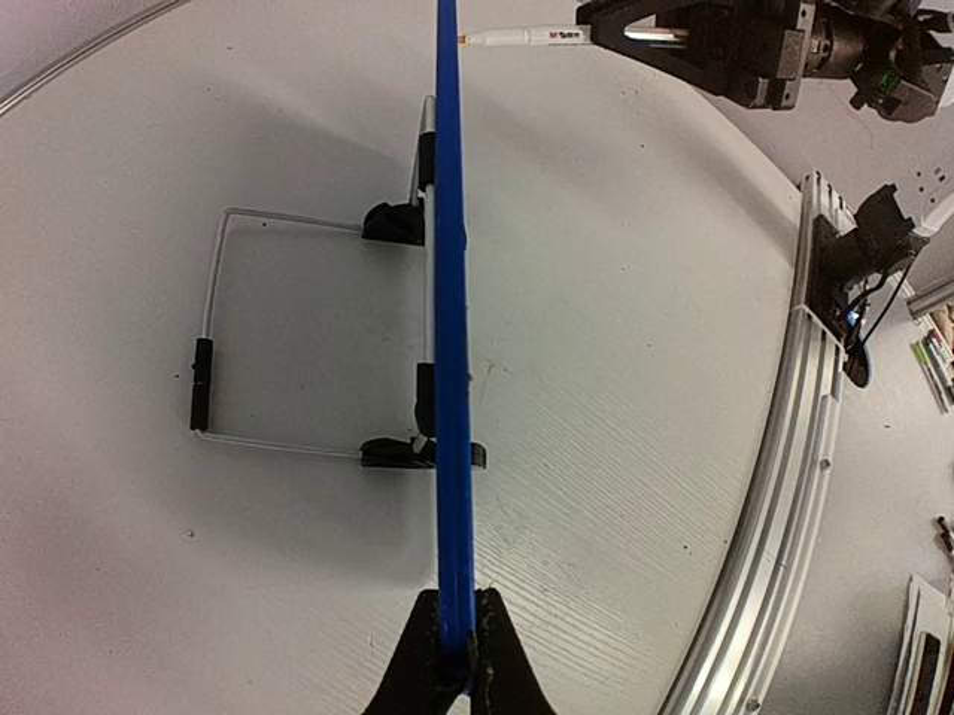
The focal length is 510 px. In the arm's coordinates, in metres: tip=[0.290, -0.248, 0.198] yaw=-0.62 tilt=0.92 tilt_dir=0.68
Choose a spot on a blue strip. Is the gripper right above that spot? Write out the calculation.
Blue strip: at (452, 373)
Where the gripper would land: (351, 576)
Error right in the picture ≈ -0.010 m (as if seen from straight overhead; perspective puts the point's pixel right of the landing spot)
Error up in the picture ≈ 0.041 m
Picture right, in the arm's axes = (cos(yaw), sin(yaw)) = (cos(-0.62), sin(-0.62)) = (0.814, -0.581)
Picture up, in the arm's axes = (-sin(yaw), cos(yaw)) = (0.581, 0.814)
Move = error right × picture right + error up × picture up = -0.010 × (0.814, -0.581) + 0.041 × (0.581, 0.814) = (0.016, 0.039) m
New position = tip + move = (0.290, -0.248) + (0.016, 0.039) = (0.306, -0.209) m
Distance to move = √(0.016² + 0.039²) = 0.042 m
Lined up (within 0.02 m)? 0.042 ≥ 0.02, so no
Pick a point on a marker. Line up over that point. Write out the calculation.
Marker: at (552, 36)
Where the gripper would land: (351, 576)
Error right in the picture ≈ 0.041 m
Error up in the picture ≈ 0.217 m
Picture right, in the arm's axes = (cos(yaw), sin(yaw)) = (cos(-0.62), sin(-0.62)) = (0.814, -0.581)
Picture up, in the arm's axes = (-sin(yaw), cos(yaw)) = (0.581, 0.814)
Move = error right × picture right + error up × picture up = 0.041 × (0.814, -0.581) + 0.217 × (0.581, 0.814) = (0.159, 0.153) m
New position = tip + move = (0.290, -0.248) + (0.159, 0.153) = (0.449, -0.095) m
Distance to move = √(0.159² + 0.153²) = 0.221 m
Already lined up (within 0.02 m)? 0.221 ≥ 0.02, so no
